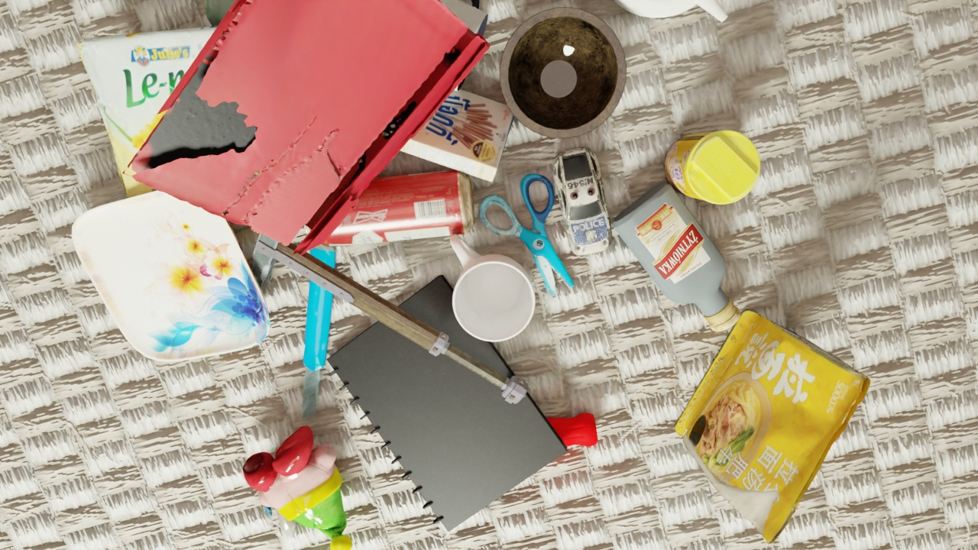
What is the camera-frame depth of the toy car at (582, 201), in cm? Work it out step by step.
Edges: (572, 149), (591, 254)
Real size across the line of sight ≈ 11.0 cm
Size in pixels = √((591 − 572)² + (254 − 149)²) = 107 px
Focal length ≈ 700 px
Distance = focal length × real size ÷ size in pixels = 700 × 11.0 ÷ 107 = 72.0 cm
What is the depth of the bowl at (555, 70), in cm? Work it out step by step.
Edges: (562, 7), (562, 137)
Real size across the line of sight ≈ 13.0 cm
Size in pixels = 137 − 7 = 130 px
Distance = focal length × real size ÷ size in pixels = 700 × 13.0 ÷ 130 = 70.0 cm
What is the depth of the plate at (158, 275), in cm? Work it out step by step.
Edges: (130, 197), (207, 356)
Real size across the line of sight ≈ 18.6 cm
Size in pixels = √((207 − 130)² + (356 − 197)²) = 177 px
Distance = focal length × real size ÷ size in pixels = 700 × 18.6 ÷ 177 = 73.6 cm
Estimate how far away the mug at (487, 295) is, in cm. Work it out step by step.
Edges: (451, 235), (518, 334)
Real size across the line of sight ≈ 12.3 cm
Size in pixels = √((518 − 451)² + (334 − 235)²) = 120 px
Distance = focal length × real size ÷ size in pixels = 700 × 12.3 ÷ 120 = 71.8 cm
